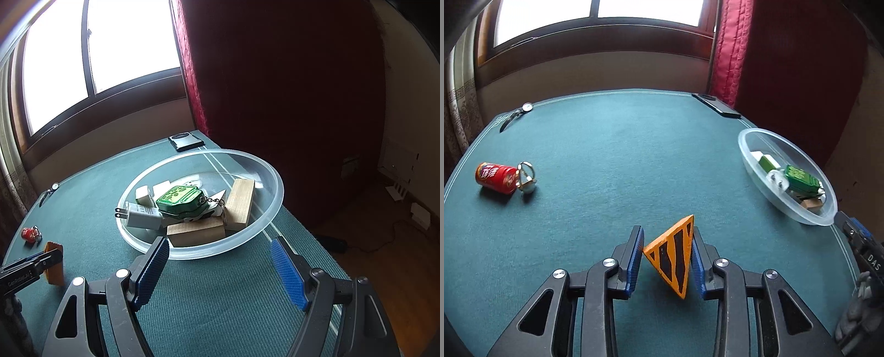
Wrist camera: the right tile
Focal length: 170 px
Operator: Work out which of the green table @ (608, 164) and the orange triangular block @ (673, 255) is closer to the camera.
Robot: The orange triangular block is in front.
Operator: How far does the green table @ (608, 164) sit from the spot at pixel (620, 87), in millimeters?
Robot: 506 mm or so.
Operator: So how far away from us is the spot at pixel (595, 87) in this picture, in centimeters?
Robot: Maybe 52.0 cm.
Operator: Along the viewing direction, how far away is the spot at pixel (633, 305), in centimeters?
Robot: Its depth is about 10.3 cm.
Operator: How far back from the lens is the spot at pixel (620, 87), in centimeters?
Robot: It's roughly 55.3 cm from the lens.
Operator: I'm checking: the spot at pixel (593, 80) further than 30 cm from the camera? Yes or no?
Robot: Yes
